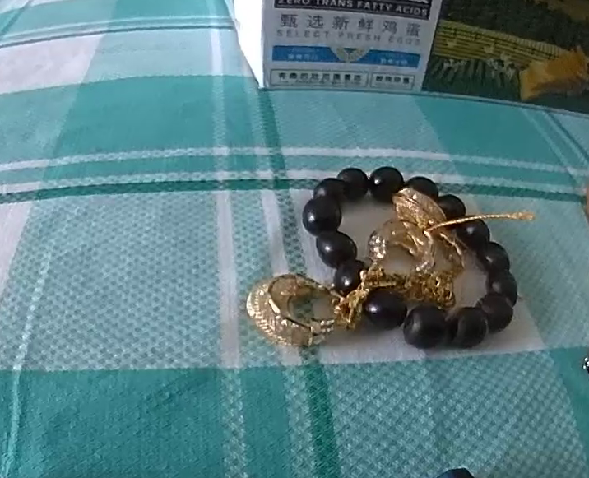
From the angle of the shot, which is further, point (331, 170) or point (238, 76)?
point (238, 76)

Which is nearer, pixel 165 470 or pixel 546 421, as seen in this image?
pixel 165 470

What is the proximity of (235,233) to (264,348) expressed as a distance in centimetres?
4.5

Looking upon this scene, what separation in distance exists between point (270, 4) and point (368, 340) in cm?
15.6

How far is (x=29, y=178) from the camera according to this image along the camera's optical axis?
0.177 metres

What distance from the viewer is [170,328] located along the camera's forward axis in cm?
13.3

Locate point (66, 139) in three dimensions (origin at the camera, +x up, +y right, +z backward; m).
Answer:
(0.045, -0.094, -0.199)

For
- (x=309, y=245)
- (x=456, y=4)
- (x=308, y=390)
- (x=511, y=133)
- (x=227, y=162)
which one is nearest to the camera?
(x=308, y=390)

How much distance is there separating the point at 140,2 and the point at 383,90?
0.208 meters

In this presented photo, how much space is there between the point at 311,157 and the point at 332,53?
0.068 metres

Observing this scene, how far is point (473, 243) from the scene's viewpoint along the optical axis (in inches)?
6.55

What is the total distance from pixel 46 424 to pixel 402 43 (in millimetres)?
225

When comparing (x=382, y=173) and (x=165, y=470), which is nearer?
(x=165, y=470)

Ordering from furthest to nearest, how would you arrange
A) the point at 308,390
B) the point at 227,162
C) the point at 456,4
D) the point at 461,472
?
the point at 456,4 > the point at 227,162 > the point at 308,390 > the point at 461,472

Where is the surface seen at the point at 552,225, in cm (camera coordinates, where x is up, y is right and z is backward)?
(0.9, 10.8, -19.3)

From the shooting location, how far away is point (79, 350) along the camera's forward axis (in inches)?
4.89

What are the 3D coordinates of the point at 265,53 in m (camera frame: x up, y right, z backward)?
(0.088, -0.011, -0.229)

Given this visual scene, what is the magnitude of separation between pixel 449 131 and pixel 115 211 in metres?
0.158

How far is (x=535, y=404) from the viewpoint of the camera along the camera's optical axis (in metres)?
0.128

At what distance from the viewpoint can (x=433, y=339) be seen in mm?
135

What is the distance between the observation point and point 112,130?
0.205m

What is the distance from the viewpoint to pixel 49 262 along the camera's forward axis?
14.6cm

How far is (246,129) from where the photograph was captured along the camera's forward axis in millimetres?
212
